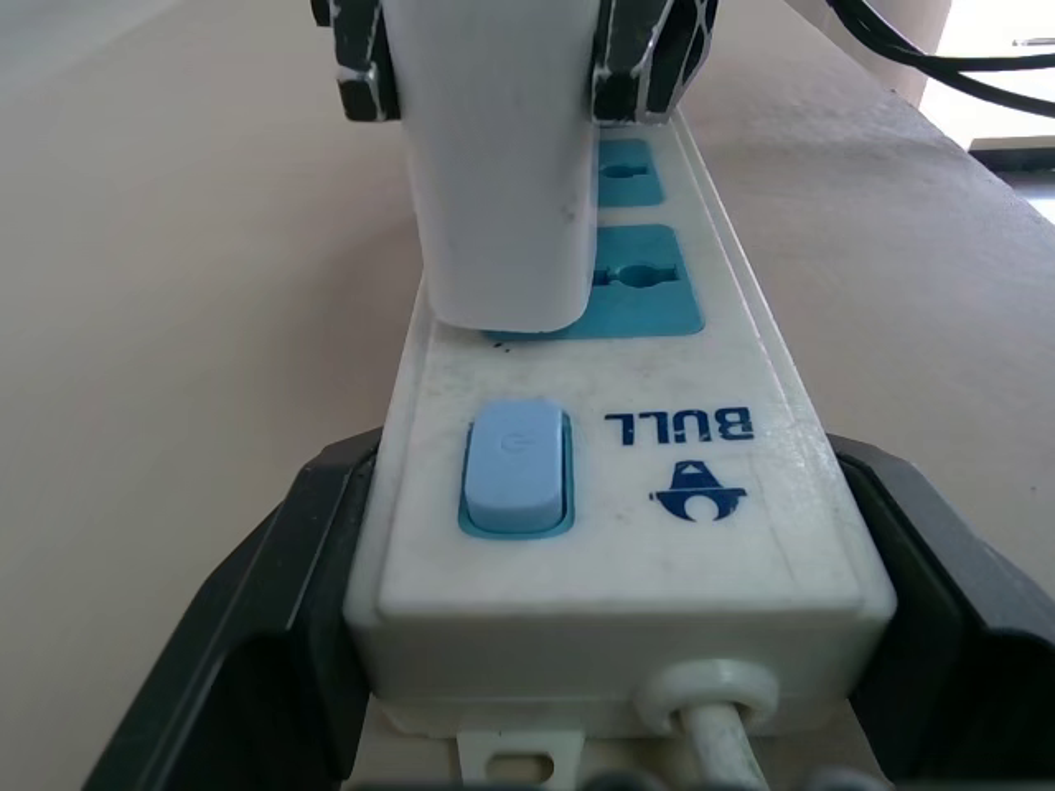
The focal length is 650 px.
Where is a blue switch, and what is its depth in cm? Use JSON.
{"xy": [515, 498], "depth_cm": 6.9}
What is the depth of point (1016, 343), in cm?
13.6
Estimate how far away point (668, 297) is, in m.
0.101
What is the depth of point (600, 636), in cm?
6.6
